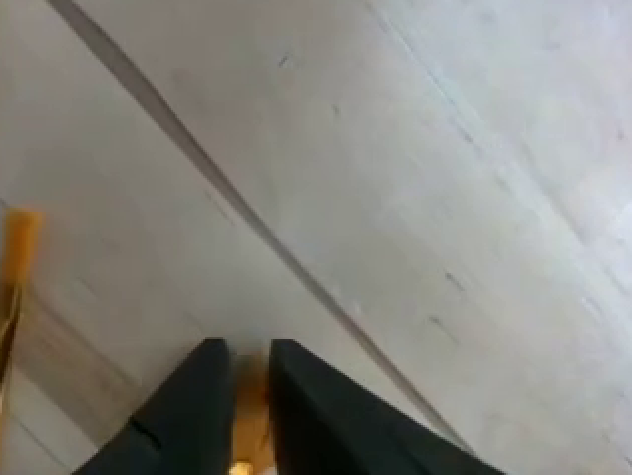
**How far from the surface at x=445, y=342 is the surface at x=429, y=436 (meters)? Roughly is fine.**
0.03 m.

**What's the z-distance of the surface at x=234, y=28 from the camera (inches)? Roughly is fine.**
4 in.

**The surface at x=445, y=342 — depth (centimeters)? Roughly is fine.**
11 cm.

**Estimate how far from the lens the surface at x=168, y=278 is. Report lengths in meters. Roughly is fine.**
0.09 m.

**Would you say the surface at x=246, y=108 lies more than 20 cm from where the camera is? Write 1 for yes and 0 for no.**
0

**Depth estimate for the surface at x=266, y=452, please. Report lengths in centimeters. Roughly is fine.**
10 cm.

